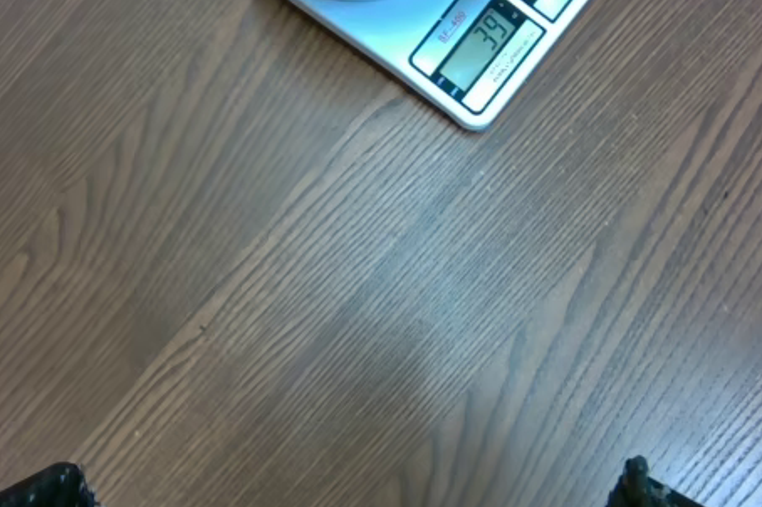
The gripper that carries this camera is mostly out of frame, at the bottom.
Is the scale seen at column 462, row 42 positioned to the left or right of the gripper in this frame? Answer in a sentence.
From the hand's current position, the scale is to the right.
I'd like the distance from the camera to the scale. Answer in a sentence.
From where the picture was taken, the scale is about 32.9 cm away.
